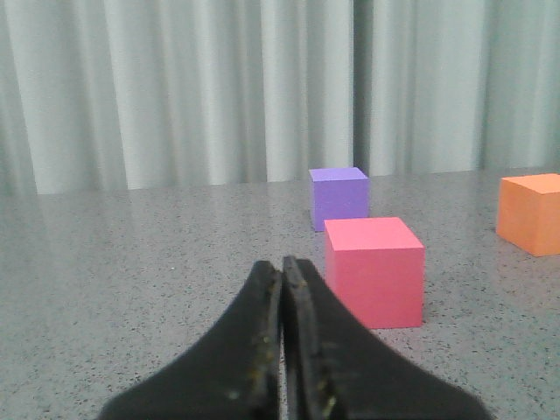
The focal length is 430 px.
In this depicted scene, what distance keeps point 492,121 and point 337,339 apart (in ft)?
2.56

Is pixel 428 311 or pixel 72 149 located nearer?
pixel 428 311

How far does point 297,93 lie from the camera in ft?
2.32

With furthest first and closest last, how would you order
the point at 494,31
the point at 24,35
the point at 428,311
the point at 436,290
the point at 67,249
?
the point at 494,31 > the point at 24,35 > the point at 67,249 > the point at 436,290 > the point at 428,311

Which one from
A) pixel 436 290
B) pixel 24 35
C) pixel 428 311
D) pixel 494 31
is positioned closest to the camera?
pixel 428 311

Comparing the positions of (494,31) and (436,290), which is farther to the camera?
(494,31)

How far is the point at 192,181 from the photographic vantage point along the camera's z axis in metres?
0.74

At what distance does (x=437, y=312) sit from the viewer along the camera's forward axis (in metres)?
0.32

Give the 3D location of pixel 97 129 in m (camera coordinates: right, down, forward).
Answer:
(-0.307, -0.103, 0.723)

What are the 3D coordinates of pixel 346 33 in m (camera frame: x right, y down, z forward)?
(0.101, -0.242, 0.666)

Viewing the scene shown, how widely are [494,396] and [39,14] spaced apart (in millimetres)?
738

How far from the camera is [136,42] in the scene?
671 mm

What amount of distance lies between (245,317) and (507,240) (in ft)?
1.41

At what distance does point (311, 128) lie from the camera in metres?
0.73

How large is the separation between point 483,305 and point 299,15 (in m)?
0.52

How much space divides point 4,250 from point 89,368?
0.913ft

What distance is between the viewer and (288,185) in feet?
2.29

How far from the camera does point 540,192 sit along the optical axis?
39.2cm

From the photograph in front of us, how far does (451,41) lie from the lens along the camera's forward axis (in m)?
0.69

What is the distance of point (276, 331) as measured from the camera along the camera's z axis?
8.9cm

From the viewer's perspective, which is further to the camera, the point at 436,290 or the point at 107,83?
the point at 107,83

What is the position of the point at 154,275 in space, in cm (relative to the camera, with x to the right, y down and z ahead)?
(-11.7, 7.9, 40.0)

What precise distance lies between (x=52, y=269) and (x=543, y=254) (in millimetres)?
471
